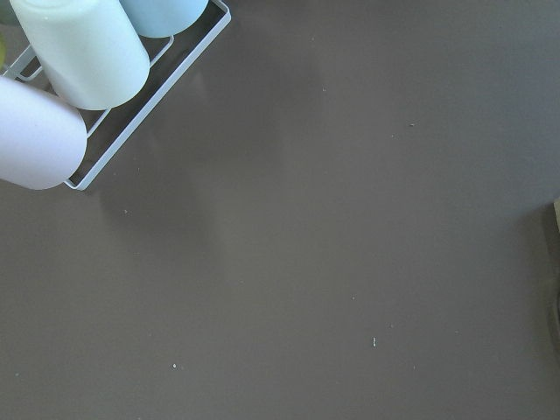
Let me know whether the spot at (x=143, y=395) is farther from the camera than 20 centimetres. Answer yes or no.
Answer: Yes.
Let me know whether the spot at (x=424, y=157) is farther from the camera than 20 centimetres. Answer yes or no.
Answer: Yes.
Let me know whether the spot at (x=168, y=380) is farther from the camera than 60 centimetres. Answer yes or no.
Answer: No.
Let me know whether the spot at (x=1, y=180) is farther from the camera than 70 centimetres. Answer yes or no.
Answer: No.
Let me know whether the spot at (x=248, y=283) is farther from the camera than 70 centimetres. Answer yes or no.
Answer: No.
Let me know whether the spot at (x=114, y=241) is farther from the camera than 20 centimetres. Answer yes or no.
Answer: Yes.
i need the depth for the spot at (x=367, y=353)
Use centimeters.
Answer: Approximately 37.2 centimetres.
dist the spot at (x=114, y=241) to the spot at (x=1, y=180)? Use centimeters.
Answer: Approximately 12.8 centimetres.
